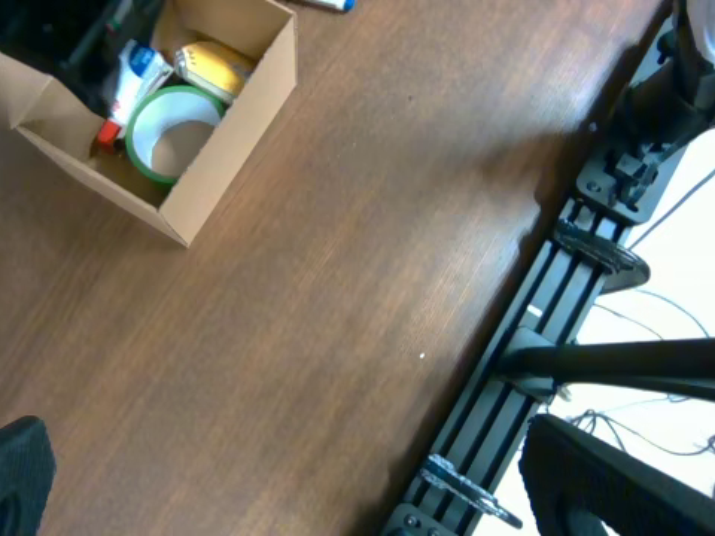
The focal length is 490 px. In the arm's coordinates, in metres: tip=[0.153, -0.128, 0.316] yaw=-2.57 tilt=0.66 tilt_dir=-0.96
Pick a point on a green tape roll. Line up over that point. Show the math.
Green tape roll: pixel (180, 104)
Spot straight below the gripper: (301, 385)
Error right in the picture ~ -0.107 m
Error up in the picture ~ 0.242 m
Picture right, in the arm's axes = (cos(yaw), sin(yaw)) = (cos(-2.57), sin(-2.57)) = (-0.841, -0.541)
Picture up, in the arm's axes = (-sin(yaw), cos(yaw)) = (0.541, -0.841)
Move = error right * picture right + error up * picture up = -0.107 * (-0.841, -0.541) + 0.242 * (0.541, -0.841) = (0.221, -0.146) m
New position = tip + move = (0.153, -0.128) + (0.221, -0.146) = (0.374, -0.274) m
Distance to move = sqrt(0.221**2 + (-0.146)**2) = 0.265 m
Lined up before the move (within 0.02 m)? 0.265 >= 0.02, so no
